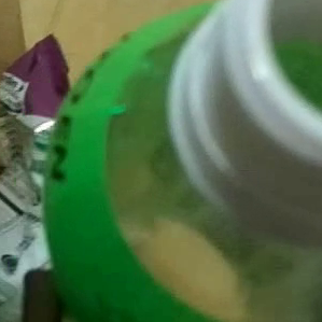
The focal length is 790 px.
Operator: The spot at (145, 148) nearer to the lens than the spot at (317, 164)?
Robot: no
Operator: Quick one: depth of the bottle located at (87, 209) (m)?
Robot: Somewhere near 0.116m.
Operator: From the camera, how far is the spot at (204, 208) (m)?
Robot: Approximately 0.101m.
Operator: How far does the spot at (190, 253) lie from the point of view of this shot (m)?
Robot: It's roughly 0.107m from the lens.
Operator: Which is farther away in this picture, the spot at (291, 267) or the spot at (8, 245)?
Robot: The spot at (8, 245) is the farther one.
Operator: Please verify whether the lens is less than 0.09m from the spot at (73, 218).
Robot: no
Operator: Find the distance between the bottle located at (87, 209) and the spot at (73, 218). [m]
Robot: I'd say 0.004m.
